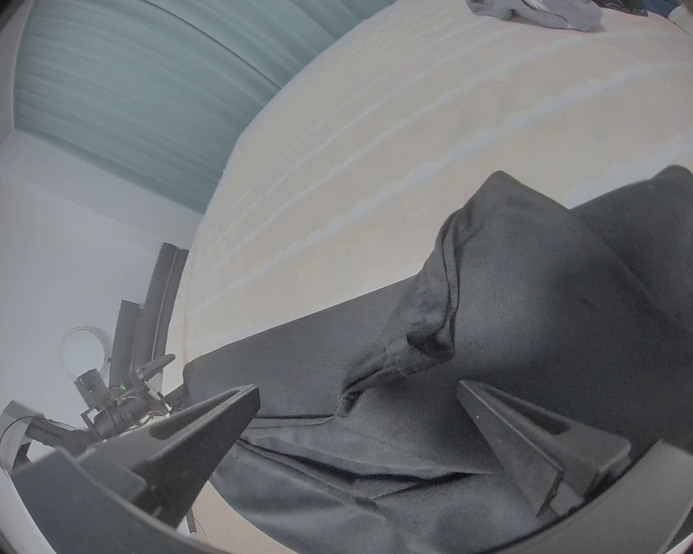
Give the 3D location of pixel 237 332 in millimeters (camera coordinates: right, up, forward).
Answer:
(-148, -75, 271)

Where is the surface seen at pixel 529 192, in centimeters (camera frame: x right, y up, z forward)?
(10.3, 4.8, 9.4)

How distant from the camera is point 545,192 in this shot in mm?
90

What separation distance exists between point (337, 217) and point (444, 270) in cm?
12.1

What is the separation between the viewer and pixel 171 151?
4.249 ft

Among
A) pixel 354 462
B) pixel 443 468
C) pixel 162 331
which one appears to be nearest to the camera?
pixel 443 468

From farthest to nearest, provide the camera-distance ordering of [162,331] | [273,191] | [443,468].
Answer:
1. [162,331]
2. [273,191]
3. [443,468]

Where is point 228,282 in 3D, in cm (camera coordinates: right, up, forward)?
(-20.7, -1.0, 35.3)

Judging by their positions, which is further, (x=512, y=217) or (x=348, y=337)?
(x=348, y=337)

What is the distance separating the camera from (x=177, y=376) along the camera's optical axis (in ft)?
1.462

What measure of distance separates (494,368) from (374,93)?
0.336 meters

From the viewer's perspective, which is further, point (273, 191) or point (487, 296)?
point (273, 191)

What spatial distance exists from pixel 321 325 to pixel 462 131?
0.625 feet

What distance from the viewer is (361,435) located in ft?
0.383

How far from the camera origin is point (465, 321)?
0.102 meters

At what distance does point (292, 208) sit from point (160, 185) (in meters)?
2.269

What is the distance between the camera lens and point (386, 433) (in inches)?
4.22

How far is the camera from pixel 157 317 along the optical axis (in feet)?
4.801

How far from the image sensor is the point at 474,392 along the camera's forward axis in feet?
0.237

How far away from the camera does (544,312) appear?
0.078 metres

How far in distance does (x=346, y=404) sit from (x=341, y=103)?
1.347 ft

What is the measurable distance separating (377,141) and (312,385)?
23.6 cm
